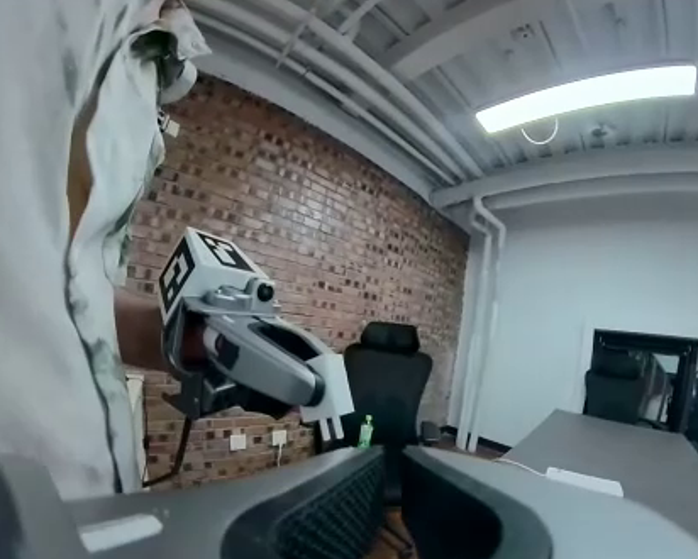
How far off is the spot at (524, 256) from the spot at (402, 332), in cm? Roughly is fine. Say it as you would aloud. One hundred fifty-nine centimetres.
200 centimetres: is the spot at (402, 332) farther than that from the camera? No.
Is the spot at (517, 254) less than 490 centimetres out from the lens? Yes.
